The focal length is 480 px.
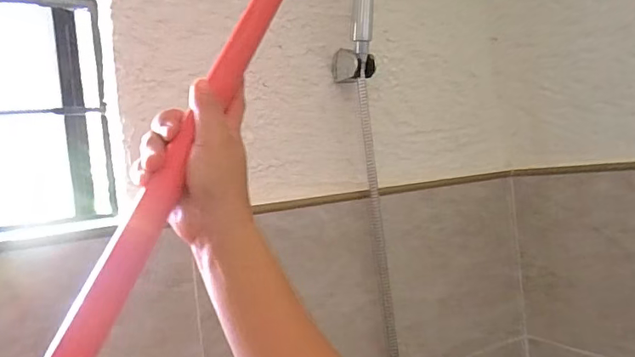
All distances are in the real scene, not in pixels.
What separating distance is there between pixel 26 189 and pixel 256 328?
448 mm

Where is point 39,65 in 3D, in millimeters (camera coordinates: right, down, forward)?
(-373, -152, 626)

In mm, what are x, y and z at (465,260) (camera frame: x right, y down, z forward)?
(248, 137, 811)

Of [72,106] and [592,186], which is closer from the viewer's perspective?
[72,106]

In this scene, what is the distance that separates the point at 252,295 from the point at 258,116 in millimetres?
360

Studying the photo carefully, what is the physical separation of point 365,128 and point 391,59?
0.495 ft

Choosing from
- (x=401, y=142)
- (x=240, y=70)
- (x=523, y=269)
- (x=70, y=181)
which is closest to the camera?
(x=240, y=70)

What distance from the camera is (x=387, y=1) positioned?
2.577 ft

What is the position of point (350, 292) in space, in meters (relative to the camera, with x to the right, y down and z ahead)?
(0.048, 0.167, 0.706)

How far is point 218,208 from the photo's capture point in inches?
12.89

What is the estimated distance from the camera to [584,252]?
77.2cm

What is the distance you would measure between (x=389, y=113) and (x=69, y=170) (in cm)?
48.7

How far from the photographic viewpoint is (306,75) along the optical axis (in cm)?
69.5

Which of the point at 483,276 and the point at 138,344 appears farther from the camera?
the point at 483,276

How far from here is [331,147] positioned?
72.4 cm

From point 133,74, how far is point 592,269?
2.414 ft

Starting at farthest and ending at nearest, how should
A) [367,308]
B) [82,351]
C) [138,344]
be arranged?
[367,308] → [138,344] → [82,351]

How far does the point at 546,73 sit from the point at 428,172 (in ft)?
0.86

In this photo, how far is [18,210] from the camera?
60.4cm

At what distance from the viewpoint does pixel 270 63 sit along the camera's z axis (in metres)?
0.66

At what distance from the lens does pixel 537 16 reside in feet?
2.66

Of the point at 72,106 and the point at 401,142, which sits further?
the point at 401,142

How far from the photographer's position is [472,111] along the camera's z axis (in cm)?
84.1
